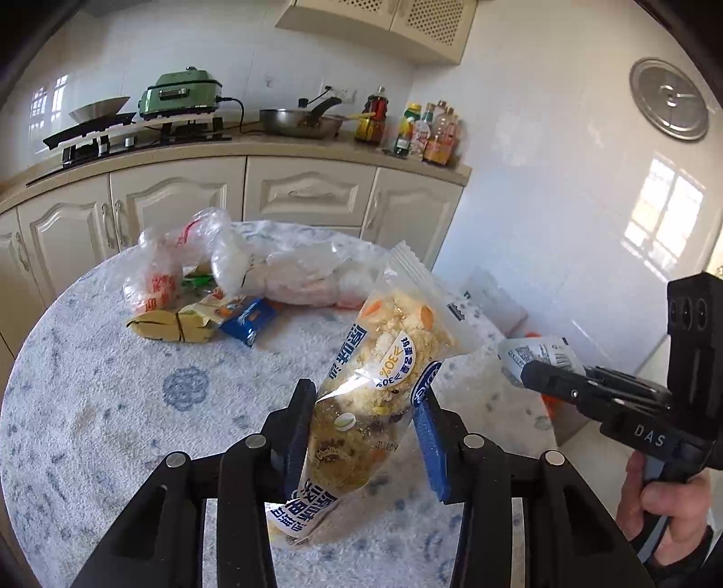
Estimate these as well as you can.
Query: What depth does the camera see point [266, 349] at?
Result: 22.5 centimeters
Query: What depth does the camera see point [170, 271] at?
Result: 21.5 centimeters
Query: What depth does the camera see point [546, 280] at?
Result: 77.7 centimeters
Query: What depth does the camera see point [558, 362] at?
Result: 15.7 centimeters
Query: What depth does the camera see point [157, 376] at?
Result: 17.3 centimeters
